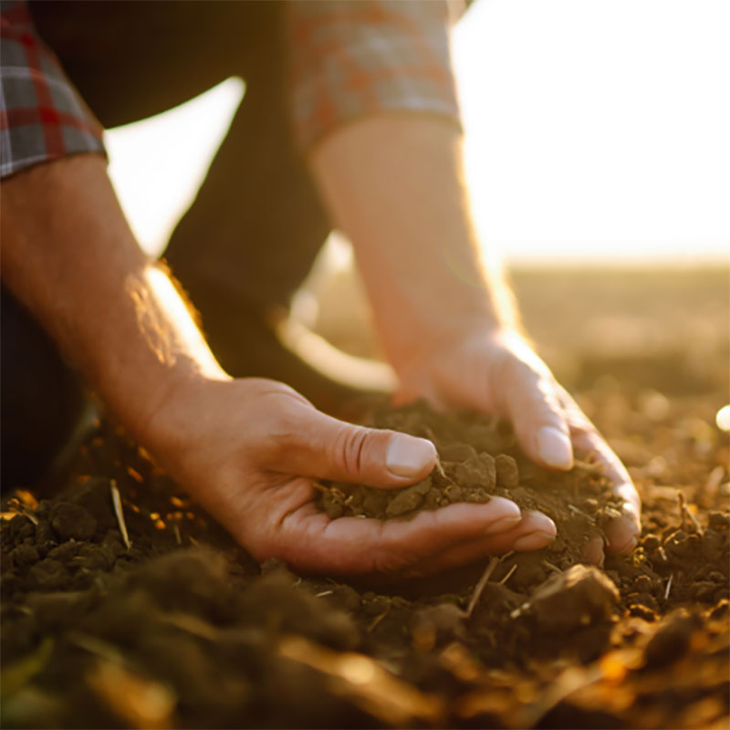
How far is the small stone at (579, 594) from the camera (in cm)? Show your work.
Edges: (533, 620), (612, 581)
Real size ≈ 3.0 cm
Size in the image = √((612 − 533)² + (620 − 581)²) = 88 px
Focal length ≈ 1000 px
Distance = focal length × real size / size in the image = 1000 × 3.0 / 88 = 34.1 cm
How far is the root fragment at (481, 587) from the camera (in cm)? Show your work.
Edges: (496, 557), (465, 617)
Real size ≈ 2.5 cm
Size in the image = √((496 − 465)² + (617 − 557)²) = 68 px
Distance = focal length × real size / size in the image = 1000 × 2.5 / 68 = 36.8 cm
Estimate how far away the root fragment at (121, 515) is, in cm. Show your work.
Edges: (111, 479), (127, 549)
Real size ≈ 3.1 cm
Size in the image = √((127 − 111)² + (549 − 479)²) = 72 px
Distance = focal length × real size / size in the image = 1000 × 3.1 / 72 = 43.1 cm
